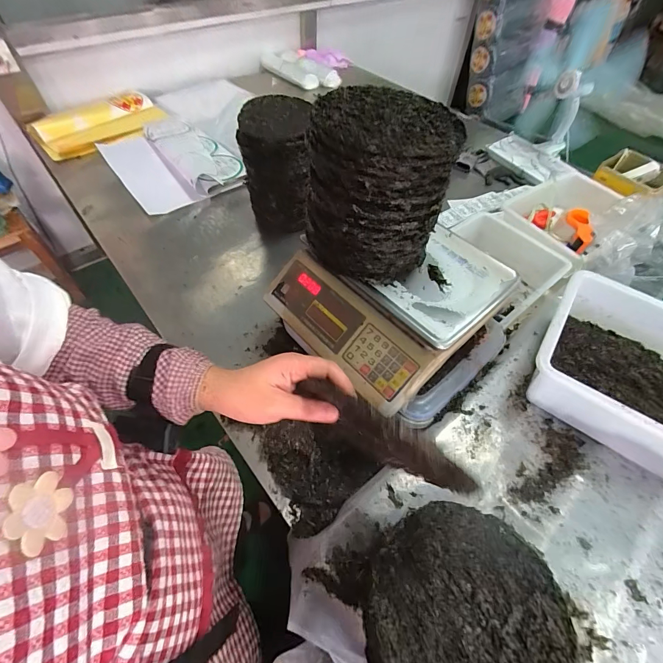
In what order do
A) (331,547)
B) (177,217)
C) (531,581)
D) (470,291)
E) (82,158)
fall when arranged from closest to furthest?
(531,581) → (331,547) → (470,291) → (177,217) → (82,158)

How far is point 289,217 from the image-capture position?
3.331 feet

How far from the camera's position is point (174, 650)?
315 millimetres

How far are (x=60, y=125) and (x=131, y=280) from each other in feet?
2.844

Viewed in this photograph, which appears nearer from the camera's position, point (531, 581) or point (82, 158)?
point (531, 581)

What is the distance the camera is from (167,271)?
3.070 ft

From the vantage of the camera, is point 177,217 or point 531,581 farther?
point 177,217

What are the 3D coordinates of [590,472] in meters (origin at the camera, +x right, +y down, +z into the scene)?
(0.394, 0.214, 0.529)

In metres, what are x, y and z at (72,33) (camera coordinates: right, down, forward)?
(-0.972, -1.118, 1.308)

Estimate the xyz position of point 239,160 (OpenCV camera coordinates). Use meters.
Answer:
(-0.315, -0.587, 1.195)

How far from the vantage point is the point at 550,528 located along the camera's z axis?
48.0 centimetres

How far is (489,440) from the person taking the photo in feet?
1.811

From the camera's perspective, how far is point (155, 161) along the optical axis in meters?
1.238

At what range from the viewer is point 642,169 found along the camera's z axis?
1.187 meters

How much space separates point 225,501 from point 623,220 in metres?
1.191

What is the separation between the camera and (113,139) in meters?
1.287

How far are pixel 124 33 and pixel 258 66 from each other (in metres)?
0.578

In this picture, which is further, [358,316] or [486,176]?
[486,176]

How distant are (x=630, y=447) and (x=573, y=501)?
0.123 metres

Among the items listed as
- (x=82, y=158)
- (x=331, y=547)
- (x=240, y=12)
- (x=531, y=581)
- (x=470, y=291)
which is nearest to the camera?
(x=531, y=581)

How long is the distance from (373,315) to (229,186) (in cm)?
82.7

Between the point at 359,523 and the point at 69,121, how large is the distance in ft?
5.450

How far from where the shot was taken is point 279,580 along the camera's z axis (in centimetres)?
105.9
